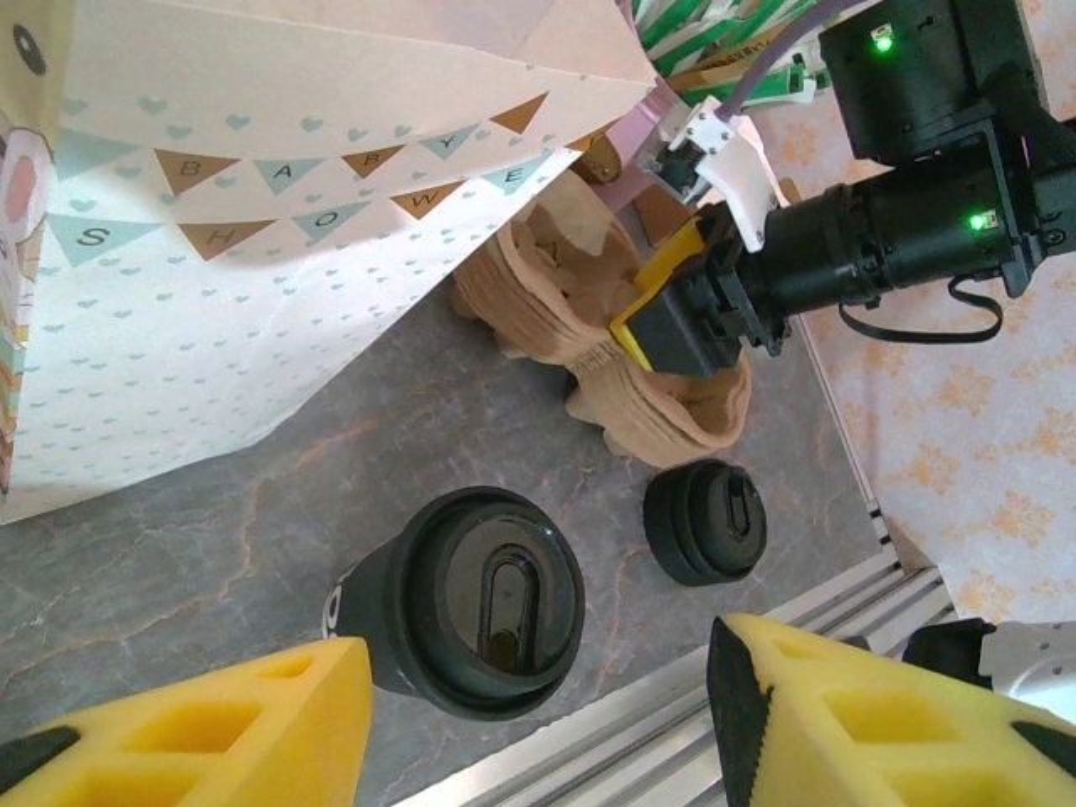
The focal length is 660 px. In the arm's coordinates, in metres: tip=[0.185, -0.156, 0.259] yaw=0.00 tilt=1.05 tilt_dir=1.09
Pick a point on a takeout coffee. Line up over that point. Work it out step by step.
Takeout coffee: at (463, 597)
Going straight down, the gripper lands at: (168, 685)
Gap right in the image ≈ 0.069 m
Gap up in the image ≈ 0.028 m
Image right, in the arm's axes = (cos(yaw), sin(yaw)) = (cos(0.00), sin(0.00)) = (1.000, 0.000)
Image up, in the arm's axes = (-sin(yaw), cos(yaw)) = (0.000, 1.000)
Move = gap right × image right + gap up × image up = 0.069 × (1.000, 0.000) + 0.028 × (0.000, 1.000) = (0.069, 0.028) m
Target = tip + move = (0.185, -0.156) + (0.069, 0.028) = (0.254, -0.128) m
Length of the move = √(0.069² + 0.028²) = 0.074 m
Lined up already (within 0.02 m)? 0.074 ≥ 0.02, so no
